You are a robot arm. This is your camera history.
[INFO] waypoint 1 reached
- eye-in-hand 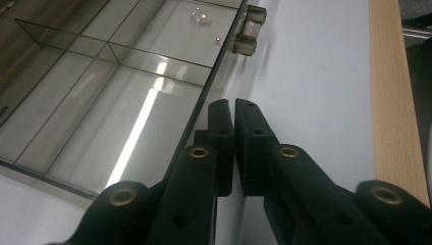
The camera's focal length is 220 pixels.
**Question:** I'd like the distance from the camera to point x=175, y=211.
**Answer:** 0.051 m

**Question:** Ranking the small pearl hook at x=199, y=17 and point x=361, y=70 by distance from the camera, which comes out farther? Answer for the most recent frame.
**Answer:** the small pearl hook at x=199, y=17

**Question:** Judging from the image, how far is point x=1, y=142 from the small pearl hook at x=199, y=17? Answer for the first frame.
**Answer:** 0.140 m

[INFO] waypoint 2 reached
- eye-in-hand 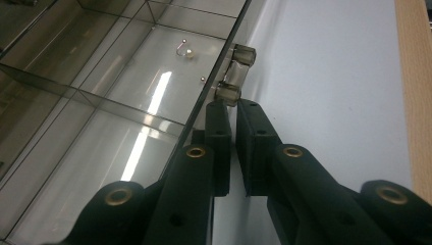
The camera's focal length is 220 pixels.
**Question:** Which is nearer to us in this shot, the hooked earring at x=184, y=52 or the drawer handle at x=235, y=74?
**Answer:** the drawer handle

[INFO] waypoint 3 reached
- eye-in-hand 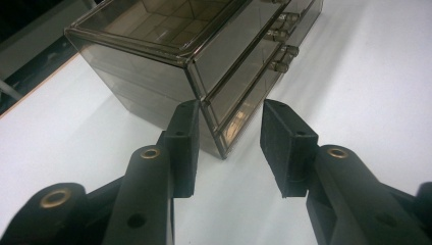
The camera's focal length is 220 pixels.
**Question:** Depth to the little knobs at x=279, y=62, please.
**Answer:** 0.212 m

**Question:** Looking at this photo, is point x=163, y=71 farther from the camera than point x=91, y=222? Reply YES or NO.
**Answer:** YES

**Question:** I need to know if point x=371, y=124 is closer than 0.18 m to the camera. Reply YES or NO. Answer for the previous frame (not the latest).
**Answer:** YES

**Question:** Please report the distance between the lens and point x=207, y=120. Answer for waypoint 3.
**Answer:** 0.146 m

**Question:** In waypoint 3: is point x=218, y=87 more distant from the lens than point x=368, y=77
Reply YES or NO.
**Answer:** NO

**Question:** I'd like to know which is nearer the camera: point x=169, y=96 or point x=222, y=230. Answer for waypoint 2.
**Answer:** point x=222, y=230

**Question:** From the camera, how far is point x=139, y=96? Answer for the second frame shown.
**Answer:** 0.131 m

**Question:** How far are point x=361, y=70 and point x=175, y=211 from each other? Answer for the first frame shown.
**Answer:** 0.134 m

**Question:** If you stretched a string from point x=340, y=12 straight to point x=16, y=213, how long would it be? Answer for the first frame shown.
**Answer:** 0.220 m

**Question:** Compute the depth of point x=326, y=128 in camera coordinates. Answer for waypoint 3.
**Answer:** 0.187 m

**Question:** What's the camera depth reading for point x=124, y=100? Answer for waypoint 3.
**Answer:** 0.224 m

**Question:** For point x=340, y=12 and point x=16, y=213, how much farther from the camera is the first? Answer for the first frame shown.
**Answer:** 0.052 m

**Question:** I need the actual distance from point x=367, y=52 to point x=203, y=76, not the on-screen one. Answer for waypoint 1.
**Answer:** 0.103 m

